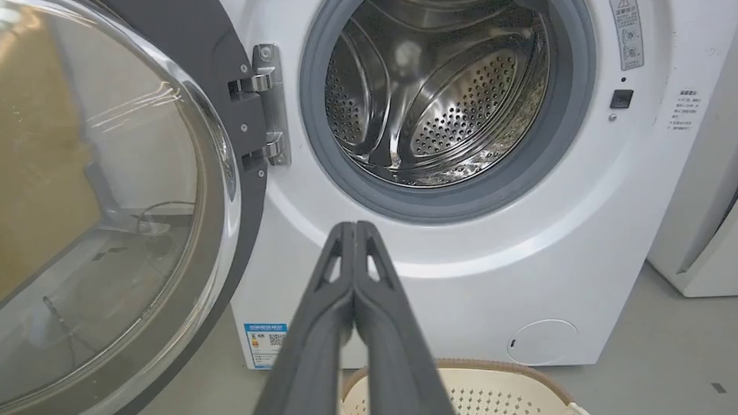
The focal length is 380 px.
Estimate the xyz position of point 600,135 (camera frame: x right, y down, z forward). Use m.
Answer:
(0.283, -0.089, 0.459)

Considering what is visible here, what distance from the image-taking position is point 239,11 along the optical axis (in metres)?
0.376

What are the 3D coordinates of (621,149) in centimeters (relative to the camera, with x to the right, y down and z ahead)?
(31.4, -7.2, 46.6)

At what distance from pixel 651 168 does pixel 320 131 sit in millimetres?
410

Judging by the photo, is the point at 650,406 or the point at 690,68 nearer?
the point at 690,68

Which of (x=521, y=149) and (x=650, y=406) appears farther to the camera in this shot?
(x=650, y=406)

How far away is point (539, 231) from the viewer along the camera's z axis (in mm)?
523

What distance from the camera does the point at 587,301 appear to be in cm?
56.7

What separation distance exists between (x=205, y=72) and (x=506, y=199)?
386 millimetres

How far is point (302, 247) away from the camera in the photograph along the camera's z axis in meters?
0.512

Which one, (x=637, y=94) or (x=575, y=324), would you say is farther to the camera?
(x=575, y=324)

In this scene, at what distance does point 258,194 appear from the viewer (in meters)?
0.421

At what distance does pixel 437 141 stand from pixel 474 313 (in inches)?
15.52

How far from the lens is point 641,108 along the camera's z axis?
1.440 ft

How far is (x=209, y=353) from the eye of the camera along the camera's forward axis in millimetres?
712

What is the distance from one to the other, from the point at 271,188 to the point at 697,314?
90.7cm

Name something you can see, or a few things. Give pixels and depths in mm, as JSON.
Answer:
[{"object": "washing machine door", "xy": [211, 44], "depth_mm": 325}]

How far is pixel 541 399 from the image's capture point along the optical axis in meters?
0.484
